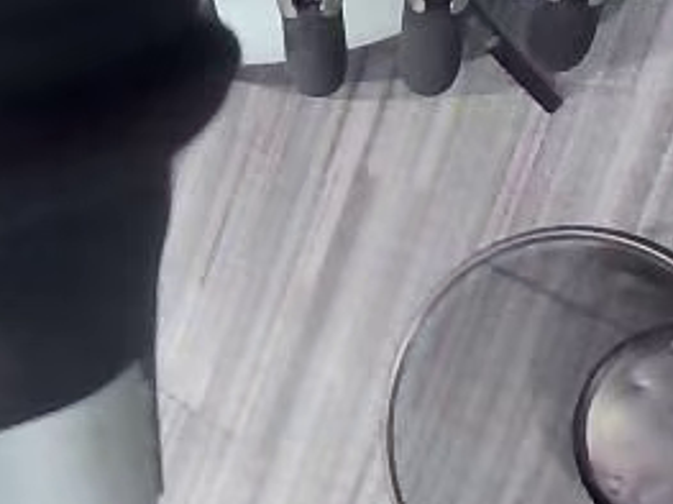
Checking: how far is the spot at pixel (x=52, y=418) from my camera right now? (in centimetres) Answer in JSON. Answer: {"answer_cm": 6.0}
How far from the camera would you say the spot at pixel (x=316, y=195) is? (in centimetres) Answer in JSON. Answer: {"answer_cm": 94.1}
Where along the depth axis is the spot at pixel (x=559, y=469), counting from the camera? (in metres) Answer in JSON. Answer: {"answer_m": 0.625}
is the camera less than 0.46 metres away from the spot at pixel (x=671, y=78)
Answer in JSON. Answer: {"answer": false}
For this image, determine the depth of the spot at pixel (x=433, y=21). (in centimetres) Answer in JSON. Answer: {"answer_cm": 16.7}
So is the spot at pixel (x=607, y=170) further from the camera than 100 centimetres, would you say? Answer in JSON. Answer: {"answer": false}
